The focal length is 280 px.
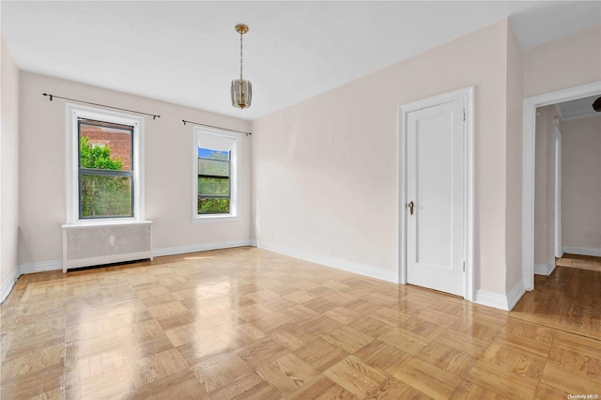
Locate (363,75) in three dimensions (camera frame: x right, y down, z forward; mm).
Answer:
(879, -1725, 3871)

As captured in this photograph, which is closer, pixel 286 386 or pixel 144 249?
pixel 286 386

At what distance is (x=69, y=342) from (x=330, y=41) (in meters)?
3.58

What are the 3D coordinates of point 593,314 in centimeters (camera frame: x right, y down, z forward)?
(265, 103, 252)

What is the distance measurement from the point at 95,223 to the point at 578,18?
6.41 meters

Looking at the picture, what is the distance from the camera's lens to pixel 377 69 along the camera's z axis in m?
3.70

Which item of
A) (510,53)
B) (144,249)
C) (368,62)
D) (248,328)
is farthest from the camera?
(144,249)

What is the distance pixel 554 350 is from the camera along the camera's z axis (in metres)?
1.92

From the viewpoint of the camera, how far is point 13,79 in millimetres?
3451

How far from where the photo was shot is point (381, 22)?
272 cm

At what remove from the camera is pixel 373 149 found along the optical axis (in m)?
3.78

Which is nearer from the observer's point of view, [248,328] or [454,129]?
[248,328]

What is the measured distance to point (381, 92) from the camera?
12.1 ft

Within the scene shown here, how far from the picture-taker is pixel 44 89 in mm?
3953

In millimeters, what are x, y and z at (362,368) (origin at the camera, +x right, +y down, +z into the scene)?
(388, 1047, 1734)

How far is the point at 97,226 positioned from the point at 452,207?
4.82 m

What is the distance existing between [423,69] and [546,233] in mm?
2915

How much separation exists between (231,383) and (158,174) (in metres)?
4.27

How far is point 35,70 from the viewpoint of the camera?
150 inches

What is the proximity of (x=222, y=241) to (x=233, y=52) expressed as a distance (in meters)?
3.69

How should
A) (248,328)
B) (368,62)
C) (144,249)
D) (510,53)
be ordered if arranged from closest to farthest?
(248,328)
(510,53)
(368,62)
(144,249)

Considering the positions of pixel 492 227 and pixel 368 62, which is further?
pixel 368 62

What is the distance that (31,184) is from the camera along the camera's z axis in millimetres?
3867
